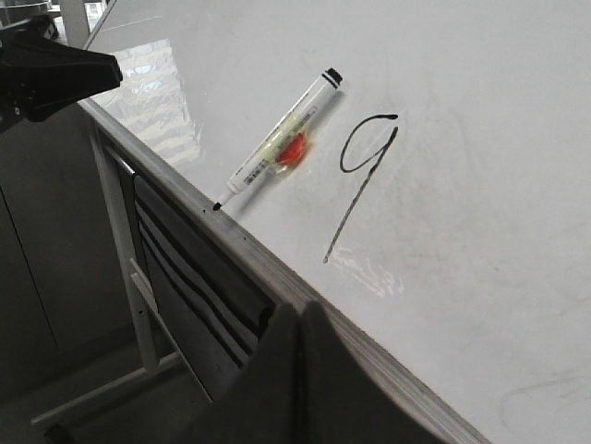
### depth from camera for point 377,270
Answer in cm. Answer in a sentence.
Point 377,270 has a depth from the camera of 27.2 cm.

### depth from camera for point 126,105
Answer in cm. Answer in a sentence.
Point 126,105 has a depth from the camera of 57.9 cm.

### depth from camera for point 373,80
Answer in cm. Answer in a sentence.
Point 373,80 has a depth from the camera of 32.8 cm.

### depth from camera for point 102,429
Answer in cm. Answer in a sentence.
Point 102,429 has a depth from the camera of 123.4 cm.

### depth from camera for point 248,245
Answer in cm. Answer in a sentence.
Point 248,245 has a depth from the camera of 34.5 cm.

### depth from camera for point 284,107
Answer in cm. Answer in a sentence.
Point 284,107 has a depth from the camera of 37.7 cm.

